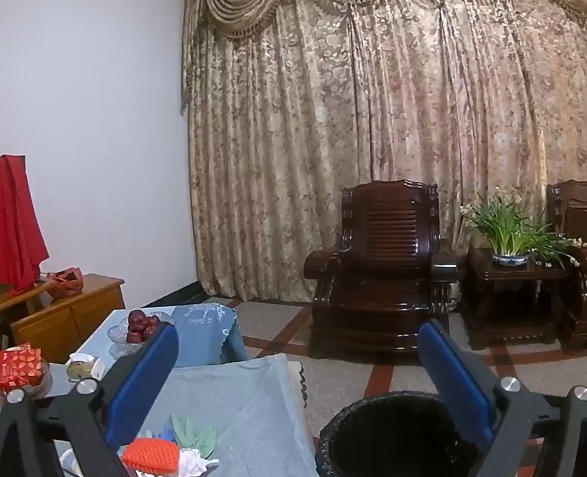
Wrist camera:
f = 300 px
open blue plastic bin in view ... False.
